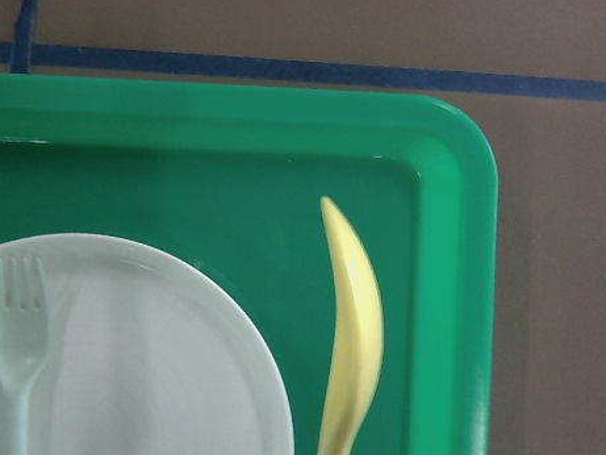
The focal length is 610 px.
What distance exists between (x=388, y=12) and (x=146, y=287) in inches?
6.63

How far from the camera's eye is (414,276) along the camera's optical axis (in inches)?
11.26

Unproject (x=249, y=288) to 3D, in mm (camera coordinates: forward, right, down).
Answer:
(281, -25, 28)

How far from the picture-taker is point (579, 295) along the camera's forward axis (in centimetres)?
29.6

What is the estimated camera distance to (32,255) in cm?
25.8

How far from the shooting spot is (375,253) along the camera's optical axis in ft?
0.935

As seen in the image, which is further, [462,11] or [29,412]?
[462,11]

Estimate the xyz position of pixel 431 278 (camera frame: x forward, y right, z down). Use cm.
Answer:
(28.2, 5.9, 2.3)

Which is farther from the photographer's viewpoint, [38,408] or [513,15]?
[513,15]

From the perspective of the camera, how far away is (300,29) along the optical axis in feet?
0.919

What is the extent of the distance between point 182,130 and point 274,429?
13.6cm

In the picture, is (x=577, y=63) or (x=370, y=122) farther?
(x=577, y=63)

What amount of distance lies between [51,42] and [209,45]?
72mm

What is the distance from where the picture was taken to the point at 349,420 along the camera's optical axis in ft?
0.518

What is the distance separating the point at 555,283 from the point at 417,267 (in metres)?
0.068

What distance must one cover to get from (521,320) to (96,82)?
0.718 ft

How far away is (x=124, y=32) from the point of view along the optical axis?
0.274 metres

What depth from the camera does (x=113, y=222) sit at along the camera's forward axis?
10.81 inches

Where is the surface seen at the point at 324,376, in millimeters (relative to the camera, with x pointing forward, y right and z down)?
(284, 10, 68)

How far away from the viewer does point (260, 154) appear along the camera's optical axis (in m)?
0.278

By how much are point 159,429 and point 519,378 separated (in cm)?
16.8
